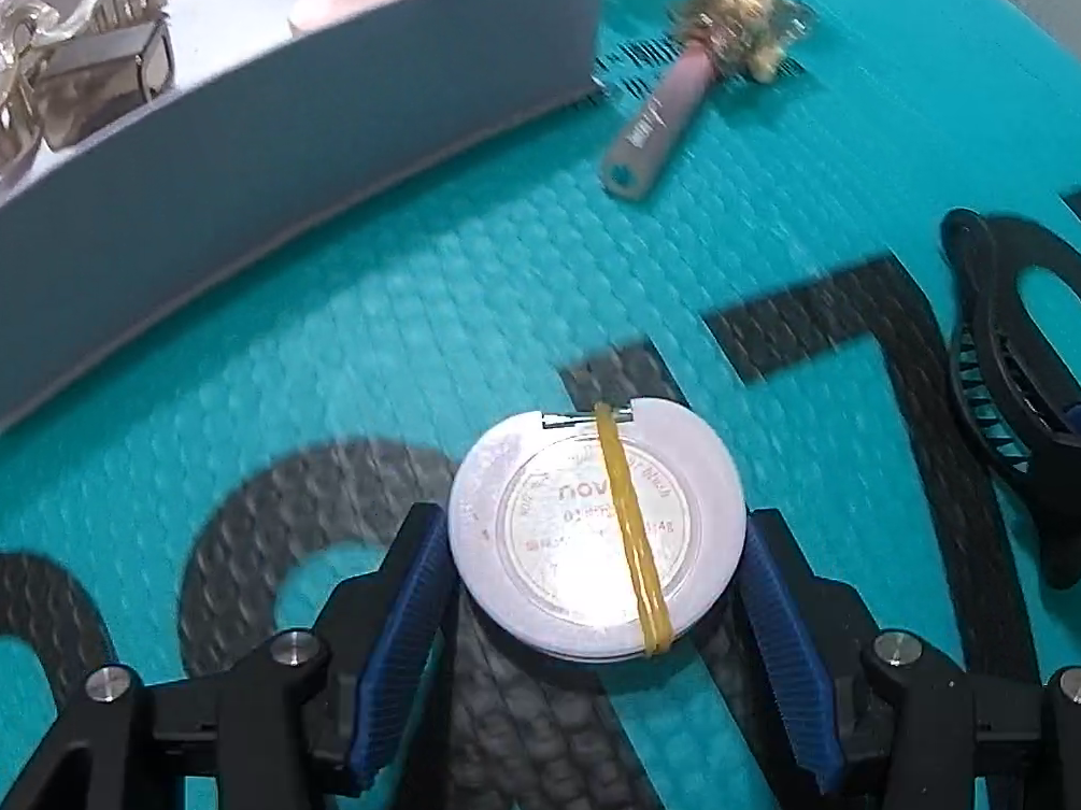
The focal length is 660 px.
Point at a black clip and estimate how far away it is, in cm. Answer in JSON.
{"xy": [996, 353], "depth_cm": 14.1}
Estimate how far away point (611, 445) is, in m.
0.119
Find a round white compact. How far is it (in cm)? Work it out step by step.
Position in the image: (597, 530)
Edge pixels: (451, 551), (747, 515)
Span in pixels = √((747 − 451)² + (551 − 515)²) = 298 px
Actual span ≈ 5.2 cm
Distance from the camera = focal length × actual span / span in pixels = 660 × 5.2 / 298 = 11.5 cm
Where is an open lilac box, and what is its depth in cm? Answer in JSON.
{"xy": [247, 104], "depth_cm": 13.1}
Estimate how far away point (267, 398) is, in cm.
14.2
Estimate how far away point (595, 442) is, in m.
0.119
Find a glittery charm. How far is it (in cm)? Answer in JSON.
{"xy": [699, 73], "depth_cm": 20.4}
